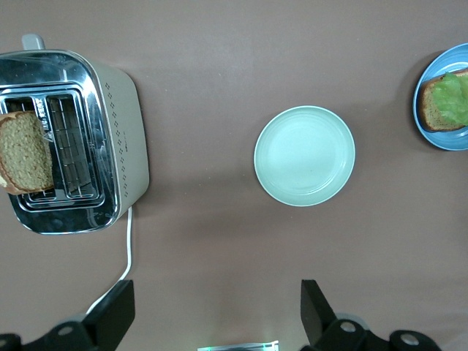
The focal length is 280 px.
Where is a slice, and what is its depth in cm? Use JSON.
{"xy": [25, 153], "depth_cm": 36.6}
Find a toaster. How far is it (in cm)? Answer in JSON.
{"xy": [83, 100], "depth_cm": 36.4}
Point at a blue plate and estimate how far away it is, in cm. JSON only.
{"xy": [454, 60], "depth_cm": 53.5}
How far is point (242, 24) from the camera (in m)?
0.515
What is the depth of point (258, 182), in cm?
58.4
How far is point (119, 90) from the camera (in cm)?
43.5
